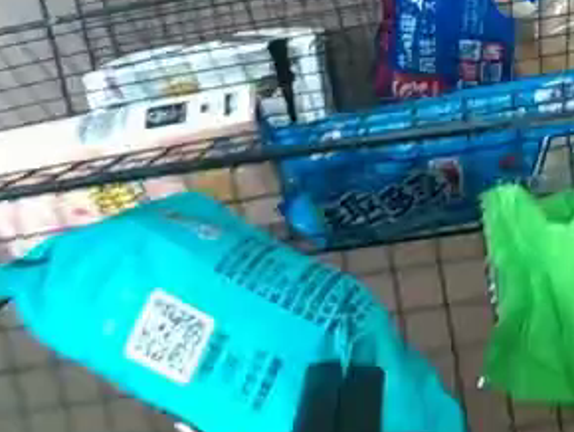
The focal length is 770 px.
Could you tell me how far apart the point at (513, 236) and the chips bag located at (212, 318) really are? Reply in plain English. Answer: Close to 6.7 centimeters.
Looking at this photo, what's the depth of the point at (513, 236)? Reply in plain English. Answer: 16.6 centimeters.
What is the depth value of the point at (181, 385)? Reply in plain English. Answer: Somewhere near 16.4 centimeters.
Tell me if the point at (103, 393) is farther away than the point at (260, 373). Answer: Yes.
Checking: how far is the chips bag located at (212, 318) from my camera right now? Reply in plain English. Answer: Around 16.5 centimeters.
